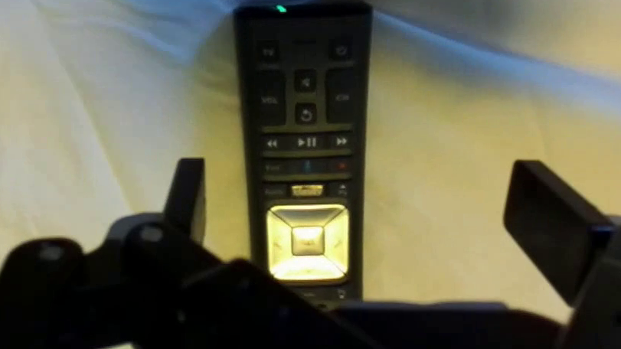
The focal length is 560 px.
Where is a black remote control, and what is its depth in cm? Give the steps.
Location: (302, 43)
Opposite edges: (246, 154), (364, 154)
Apparent size = 364 − 246 = 118 px
True size ≈ 4.3 cm
Depth = focal length × true size ÷ apparent size = 560 × 4.3 ÷ 118 = 20.4 cm
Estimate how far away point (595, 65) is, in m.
0.206
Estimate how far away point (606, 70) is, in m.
0.206
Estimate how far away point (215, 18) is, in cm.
21.9
